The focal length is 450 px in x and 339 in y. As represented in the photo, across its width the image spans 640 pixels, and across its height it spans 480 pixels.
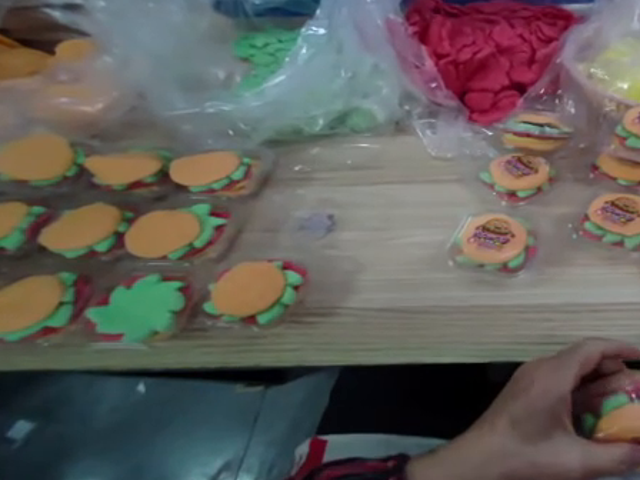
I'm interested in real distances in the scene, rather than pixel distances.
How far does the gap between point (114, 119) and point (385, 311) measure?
41.5 cm

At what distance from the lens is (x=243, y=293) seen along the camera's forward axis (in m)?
0.43

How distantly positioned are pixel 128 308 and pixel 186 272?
51 mm

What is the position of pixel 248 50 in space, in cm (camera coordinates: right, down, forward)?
(-9.5, -33.8, 67.3)

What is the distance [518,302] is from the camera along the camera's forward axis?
365 millimetres

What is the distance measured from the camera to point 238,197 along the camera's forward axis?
0.53 meters

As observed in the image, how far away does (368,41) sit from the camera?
1.415 feet

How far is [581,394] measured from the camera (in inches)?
10.01

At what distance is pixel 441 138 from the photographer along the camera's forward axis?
1.523ft

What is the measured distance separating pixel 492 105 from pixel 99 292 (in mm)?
420

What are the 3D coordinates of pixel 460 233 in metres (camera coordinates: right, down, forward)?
(0.111, -0.004, 0.380)

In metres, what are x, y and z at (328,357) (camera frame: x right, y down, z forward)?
(0.010, 0.125, 0.418)

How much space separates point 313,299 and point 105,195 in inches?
10.14

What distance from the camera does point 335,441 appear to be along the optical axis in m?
0.48

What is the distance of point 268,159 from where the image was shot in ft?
1.72

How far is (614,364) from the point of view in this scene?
257mm

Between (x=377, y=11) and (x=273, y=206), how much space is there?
0.27 m
